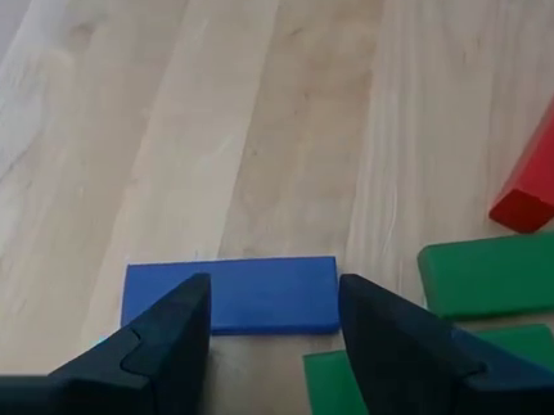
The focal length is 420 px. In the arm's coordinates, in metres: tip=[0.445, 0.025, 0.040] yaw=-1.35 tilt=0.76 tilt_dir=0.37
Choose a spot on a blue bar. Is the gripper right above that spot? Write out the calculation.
Blue bar: pixel (232, 296)
Spot straight below the gripper: (280, 320)
Offset right in the picture ≈ -0.017 m
Offset up in the picture ≈ 0.008 m
Picture right, in the arm's axes = (cos(yaw), sin(yaw)) = (cos(-1.35), sin(-1.35)) = (0.219, -0.976)
Picture up, in the arm's axes = (-sin(yaw), cos(yaw)) = (0.976, 0.219)
Move = offset right * picture right + offset up * picture up = -0.017 * (0.219, -0.976) + 0.008 * (0.976, 0.219) = (0.004, 0.018) m
New position = tip + move = (0.445, 0.025) + (0.004, 0.018) = (0.449, 0.043) m
Distance to move = sqrt(0.004^2 + 0.018^2) = 0.018 m
Lined up (within 0.02 m)? 0.018 < 0.02, so yes
